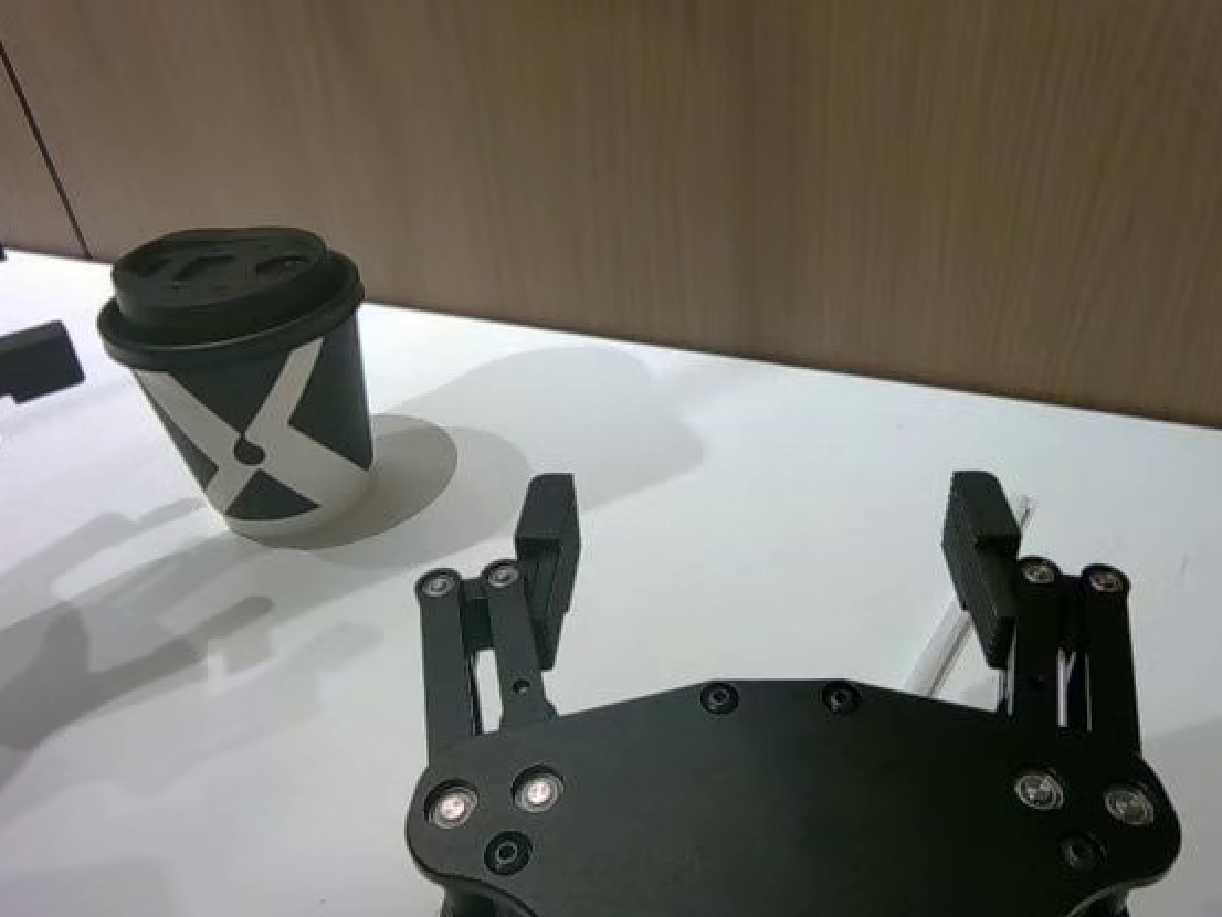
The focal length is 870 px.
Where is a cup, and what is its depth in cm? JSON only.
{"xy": [233, 330], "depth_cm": 29.7}
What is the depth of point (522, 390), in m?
0.438
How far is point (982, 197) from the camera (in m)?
0.378
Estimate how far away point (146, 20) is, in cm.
48.0
